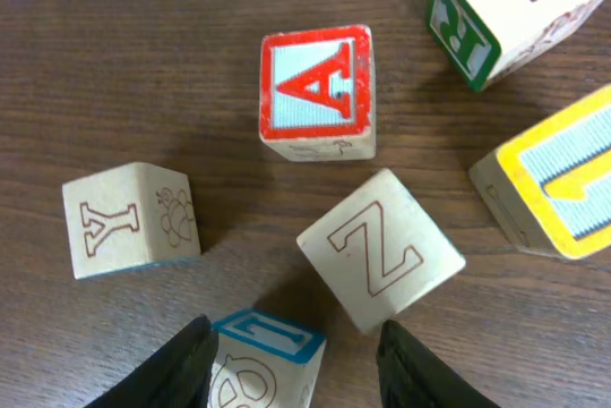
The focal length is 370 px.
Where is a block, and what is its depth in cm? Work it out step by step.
Position in the image: (381, 254)
Edges: (343, 200), (416, 300)
Span in pixels = √((416 − 343)² + (300 − 200)²) = 124 px
True span ≈ 3.0 cm
Distance = focal length × true span / span in pixels = 370 × 3.0 / 124 = 9.0 cm
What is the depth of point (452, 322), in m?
0.11
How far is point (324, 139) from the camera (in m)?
0.10
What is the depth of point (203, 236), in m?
0.14
